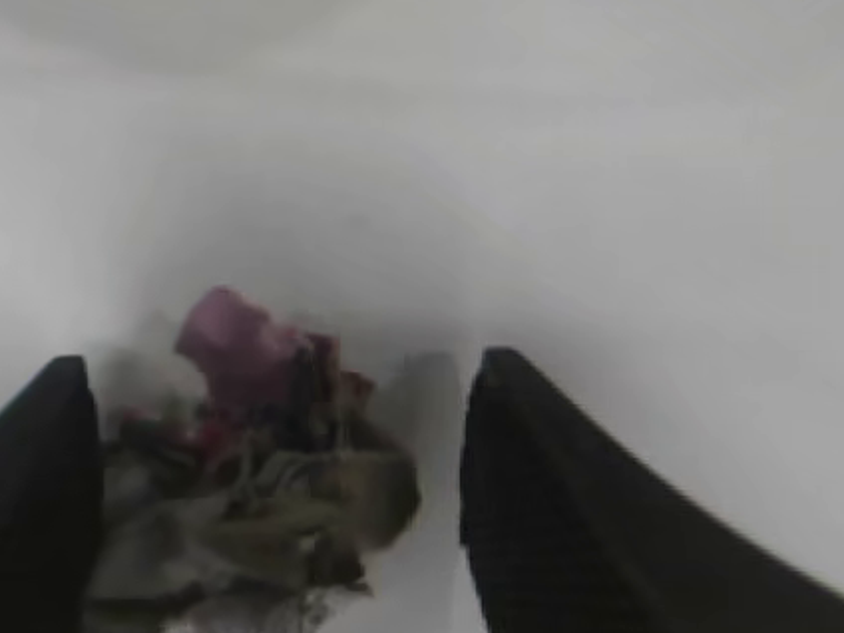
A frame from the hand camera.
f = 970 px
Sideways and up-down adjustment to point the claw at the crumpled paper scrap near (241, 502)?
Left: 0.2 inches and down: 0.3 inches
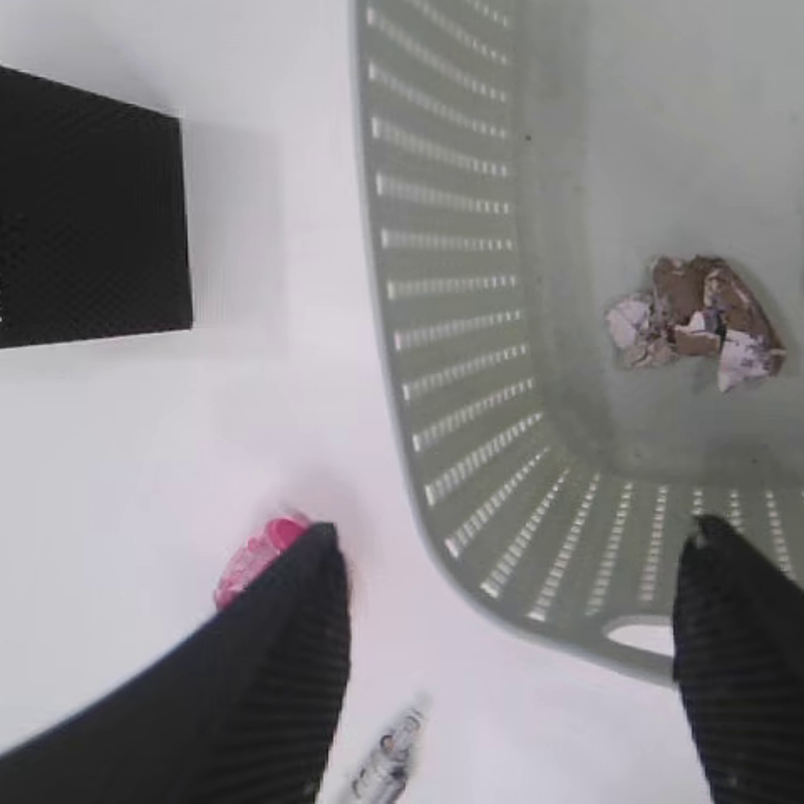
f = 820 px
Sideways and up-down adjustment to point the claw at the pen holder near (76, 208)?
Left: 4.7 inches and up: 0.7 inches
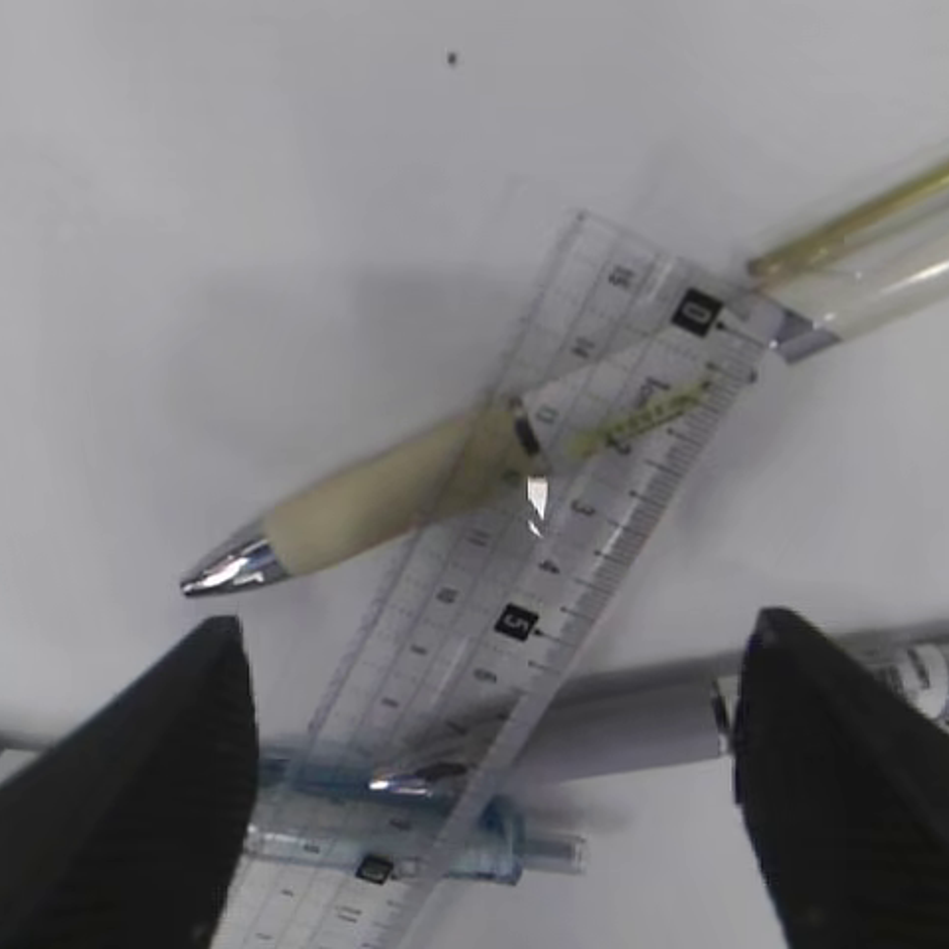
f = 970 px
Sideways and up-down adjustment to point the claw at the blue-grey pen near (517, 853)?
Right: 0.2 inches and down: 2.1 inches
